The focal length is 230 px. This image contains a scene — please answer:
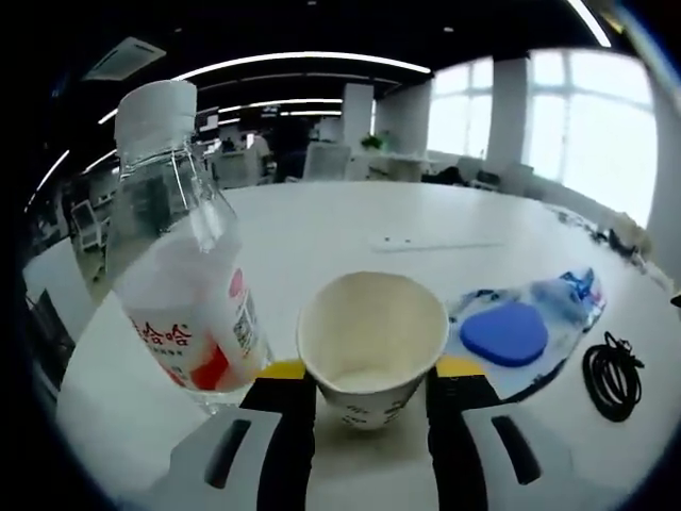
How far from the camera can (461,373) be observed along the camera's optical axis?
8.2 cm

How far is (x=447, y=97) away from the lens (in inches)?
120.90

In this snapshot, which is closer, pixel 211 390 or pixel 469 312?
pixel 211 390

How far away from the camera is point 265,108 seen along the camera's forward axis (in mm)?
2364

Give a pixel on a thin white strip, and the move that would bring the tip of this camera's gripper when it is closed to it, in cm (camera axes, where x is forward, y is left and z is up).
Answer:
(436, 245), offset (23.5, -12.4, 7.9)

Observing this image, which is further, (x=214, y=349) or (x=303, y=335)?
(x=303, y=335)

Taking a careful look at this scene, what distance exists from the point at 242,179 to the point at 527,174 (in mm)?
2830

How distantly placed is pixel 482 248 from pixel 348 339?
1.108ft

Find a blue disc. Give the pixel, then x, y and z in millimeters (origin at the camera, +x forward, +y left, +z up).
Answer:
(505, 332), at (172, -132, -65)

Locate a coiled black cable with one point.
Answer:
(612,375)

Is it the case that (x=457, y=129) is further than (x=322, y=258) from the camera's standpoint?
Yes

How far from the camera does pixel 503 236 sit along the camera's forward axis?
431 mm

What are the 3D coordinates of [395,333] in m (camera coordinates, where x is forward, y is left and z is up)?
(0.117, -0.017, -0.038)

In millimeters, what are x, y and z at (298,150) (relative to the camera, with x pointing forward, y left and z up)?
(2041, 660, 1143)

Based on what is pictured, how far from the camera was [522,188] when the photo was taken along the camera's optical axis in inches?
62.58

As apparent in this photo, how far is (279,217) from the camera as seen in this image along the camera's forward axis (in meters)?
0.442

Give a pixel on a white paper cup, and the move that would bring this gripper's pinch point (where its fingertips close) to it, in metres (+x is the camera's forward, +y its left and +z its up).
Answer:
(370, 346), offset (-0.002, -0.007, 0.003)

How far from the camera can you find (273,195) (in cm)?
62.3

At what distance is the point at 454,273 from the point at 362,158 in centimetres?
291.2

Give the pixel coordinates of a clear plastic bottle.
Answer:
(182,261)

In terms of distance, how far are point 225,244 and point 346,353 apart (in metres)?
0.087

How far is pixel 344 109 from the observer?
4.652 meters
